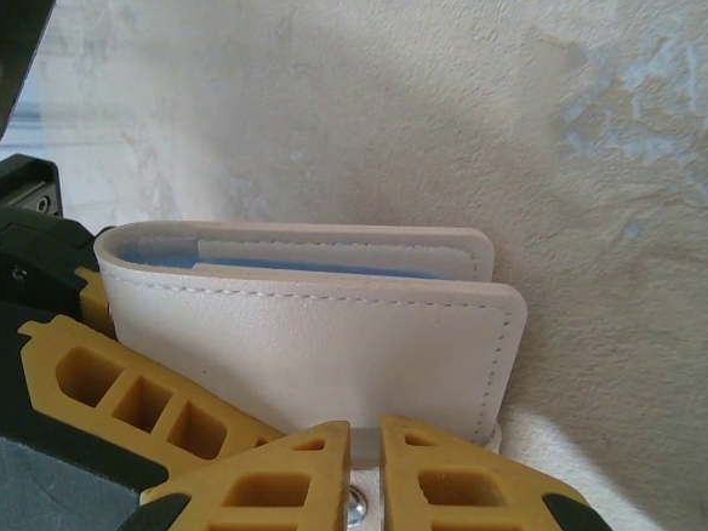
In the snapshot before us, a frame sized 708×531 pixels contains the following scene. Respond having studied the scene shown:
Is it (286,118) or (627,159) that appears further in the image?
(286,118)

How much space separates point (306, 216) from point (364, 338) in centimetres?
6.9

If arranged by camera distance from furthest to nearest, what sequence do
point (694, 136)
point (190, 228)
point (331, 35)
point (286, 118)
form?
1. point (286, 118)
2. point (331, 35)
3. point (190, 228)
4. point (694, 136)

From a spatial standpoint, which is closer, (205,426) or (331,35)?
(205,426)

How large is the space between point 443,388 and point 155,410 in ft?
0.190

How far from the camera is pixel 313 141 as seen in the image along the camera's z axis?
0.449 ft

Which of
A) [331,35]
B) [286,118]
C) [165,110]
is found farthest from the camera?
[165,110]

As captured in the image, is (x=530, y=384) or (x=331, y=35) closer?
(x=530, y=384)

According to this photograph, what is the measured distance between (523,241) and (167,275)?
66mm

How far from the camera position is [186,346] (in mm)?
93

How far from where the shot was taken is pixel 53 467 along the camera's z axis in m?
0.079

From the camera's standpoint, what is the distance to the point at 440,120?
0.332 ft

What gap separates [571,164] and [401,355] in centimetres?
4.5

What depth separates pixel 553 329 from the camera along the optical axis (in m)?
0.090

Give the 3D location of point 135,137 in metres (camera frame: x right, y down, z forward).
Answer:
(-0.117, -0.069, 0.257)

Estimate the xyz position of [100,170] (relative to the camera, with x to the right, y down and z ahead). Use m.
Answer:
(-0.173, -0.065, 0.327)

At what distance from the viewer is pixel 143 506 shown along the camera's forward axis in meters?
0.062

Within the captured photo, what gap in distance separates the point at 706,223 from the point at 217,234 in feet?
0.270

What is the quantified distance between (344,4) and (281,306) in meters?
0.079

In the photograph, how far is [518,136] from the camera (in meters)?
0.088

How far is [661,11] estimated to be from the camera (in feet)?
0.222

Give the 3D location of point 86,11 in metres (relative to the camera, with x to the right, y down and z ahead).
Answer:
(-0.157, -0.149, 0.282)

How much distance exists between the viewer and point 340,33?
0.120m
